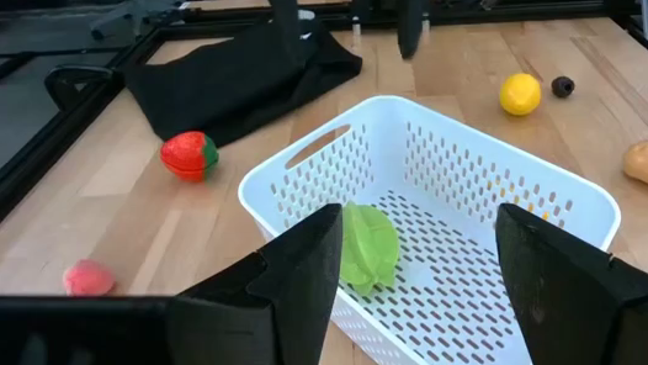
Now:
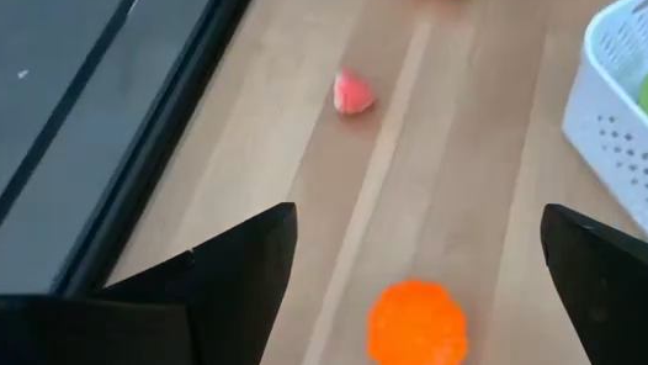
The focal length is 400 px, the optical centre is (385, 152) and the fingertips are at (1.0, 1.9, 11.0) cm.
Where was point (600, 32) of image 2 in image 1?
[263, 184]
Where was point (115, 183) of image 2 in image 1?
out of view
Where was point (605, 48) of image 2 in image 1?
[283, 197]
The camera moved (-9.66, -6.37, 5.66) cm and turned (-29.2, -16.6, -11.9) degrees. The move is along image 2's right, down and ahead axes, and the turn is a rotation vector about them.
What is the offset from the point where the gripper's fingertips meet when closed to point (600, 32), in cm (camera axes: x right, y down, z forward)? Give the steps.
Same point in image 1: (263, 184)
Lens distortion: small
With the camera's turn undone = (263, 184) rotated by (29.2, 16.6, 11.9) degrees = (396, -44)
Parallax in x = 396 - 600 = -204 px
Pixels from centre = 396 - 385 = 11 px
Depth = (focal length · move right - pixels from centre · move ahead) / parallax = (400 · (-9.66) - 11 · 5.66) / (-204) = (-3864 - 62.26) / (-204) = -3926.26 / (-204) = 19.2 cm
Right of the camera = (x - centre x) · depth / focal length = (600 - 385) · 19.2 / 400 = 10.3 cm
Down from the camera = (y - centre y) · depth / focal length = (32 - 152) · 19.2 / 400 = -5.8 cm
Offset = (right, down, depth) - fingertips = (10.3, -5.8, 19.2) - (1.0, 1.9, 11.0) = (9.3, -7.7, 8.2) cm
Would the fingertips close on that exact spot? no
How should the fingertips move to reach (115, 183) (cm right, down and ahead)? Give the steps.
Same point in image 1: out of view, so can't triangulate
Depth ≈ 26.5 cm
Right of the camera ≈ -18.1 cm
Down from the camera ≈ 2.1 cm
Offset = (right, down, depth) - fingertips = (-18.1, 2.1, 26.5) - (1.0, 1.9, 11.0) = (-19.1, 0.2, 15.5) cm
Would the fingertips close on that exact spot? no
